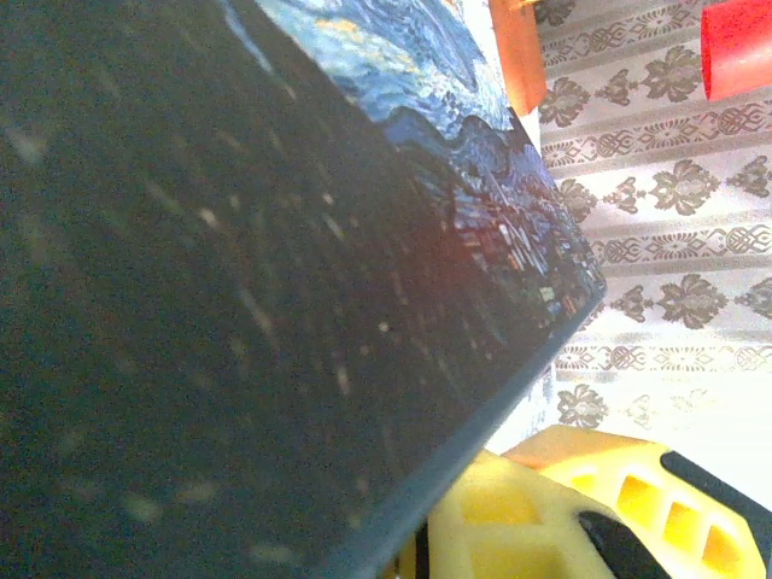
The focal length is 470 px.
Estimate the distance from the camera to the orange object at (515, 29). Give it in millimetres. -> 475 millimetres
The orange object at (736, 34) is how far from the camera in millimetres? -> 414 millimetres
